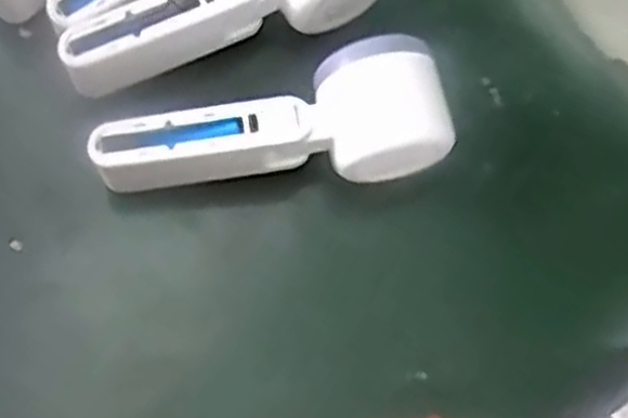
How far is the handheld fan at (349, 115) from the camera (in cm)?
38.5
